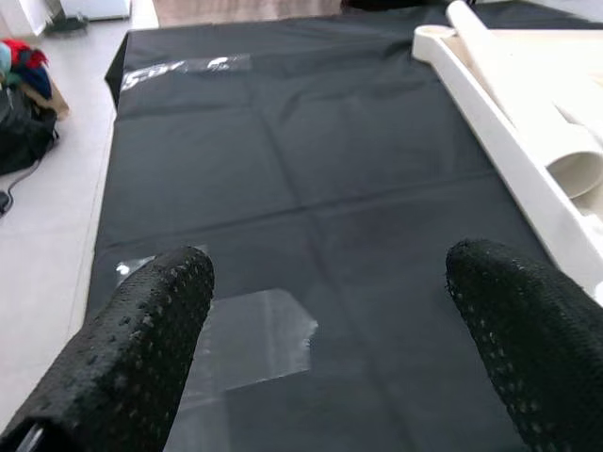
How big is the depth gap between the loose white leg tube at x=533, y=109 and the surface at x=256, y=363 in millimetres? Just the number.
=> 121
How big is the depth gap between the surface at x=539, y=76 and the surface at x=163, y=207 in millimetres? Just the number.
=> 90
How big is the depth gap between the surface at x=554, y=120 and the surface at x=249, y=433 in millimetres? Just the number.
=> 128
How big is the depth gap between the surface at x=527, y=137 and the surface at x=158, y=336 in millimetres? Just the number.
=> 227
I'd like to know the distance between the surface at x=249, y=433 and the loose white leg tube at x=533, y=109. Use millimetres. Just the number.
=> 313
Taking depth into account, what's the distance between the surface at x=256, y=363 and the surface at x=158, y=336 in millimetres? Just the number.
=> 130
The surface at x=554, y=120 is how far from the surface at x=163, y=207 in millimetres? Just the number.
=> 301
